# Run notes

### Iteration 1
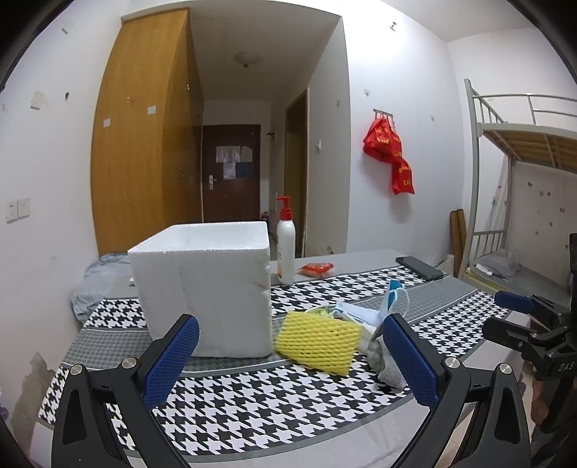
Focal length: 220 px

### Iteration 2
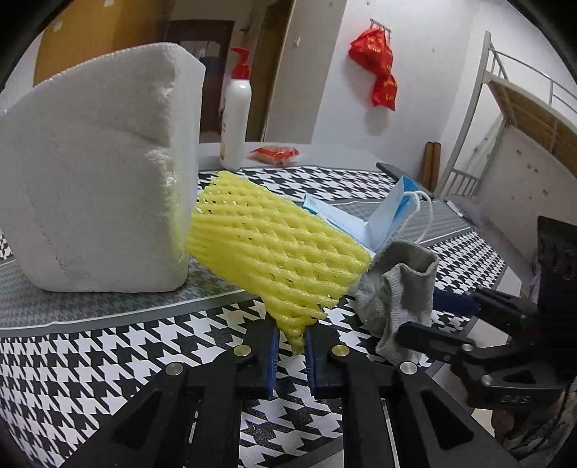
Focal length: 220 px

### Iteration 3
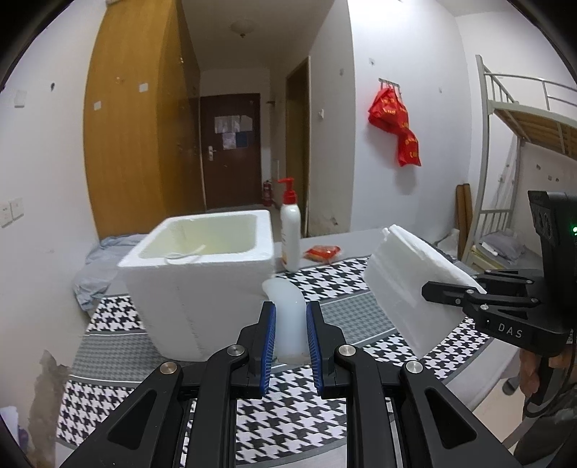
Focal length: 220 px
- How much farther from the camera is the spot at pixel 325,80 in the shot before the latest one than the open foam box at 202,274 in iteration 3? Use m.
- 0.84 meters
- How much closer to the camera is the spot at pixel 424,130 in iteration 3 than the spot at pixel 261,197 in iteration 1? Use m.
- 2.53 meters
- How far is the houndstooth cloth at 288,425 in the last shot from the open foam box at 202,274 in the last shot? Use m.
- 0.19 meters
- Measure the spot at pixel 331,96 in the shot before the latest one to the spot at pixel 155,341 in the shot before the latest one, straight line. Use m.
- 1.48 meters
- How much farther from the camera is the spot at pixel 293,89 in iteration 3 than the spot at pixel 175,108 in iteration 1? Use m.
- 1.00 meters
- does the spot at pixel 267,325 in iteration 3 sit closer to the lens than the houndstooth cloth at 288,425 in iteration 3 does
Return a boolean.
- true
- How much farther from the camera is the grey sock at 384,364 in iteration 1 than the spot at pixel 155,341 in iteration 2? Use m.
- 0.11 meters
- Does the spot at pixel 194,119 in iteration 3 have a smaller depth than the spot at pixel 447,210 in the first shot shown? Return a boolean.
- false
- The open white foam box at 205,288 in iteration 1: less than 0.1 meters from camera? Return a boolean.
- false
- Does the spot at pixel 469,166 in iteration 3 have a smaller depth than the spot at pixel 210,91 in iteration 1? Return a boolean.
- true
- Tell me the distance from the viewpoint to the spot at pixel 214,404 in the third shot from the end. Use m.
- 0.20 meters
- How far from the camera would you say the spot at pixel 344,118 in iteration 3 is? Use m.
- 1.36 meters
